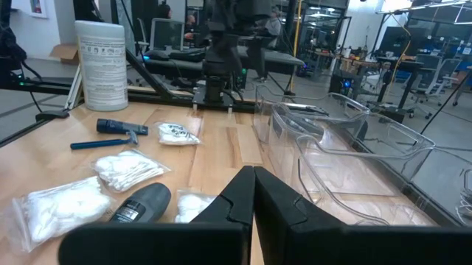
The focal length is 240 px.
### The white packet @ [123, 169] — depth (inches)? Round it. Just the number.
14

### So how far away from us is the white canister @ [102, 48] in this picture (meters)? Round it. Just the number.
0.56

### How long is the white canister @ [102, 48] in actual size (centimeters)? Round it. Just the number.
21

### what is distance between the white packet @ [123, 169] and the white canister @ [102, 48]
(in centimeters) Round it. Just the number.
35

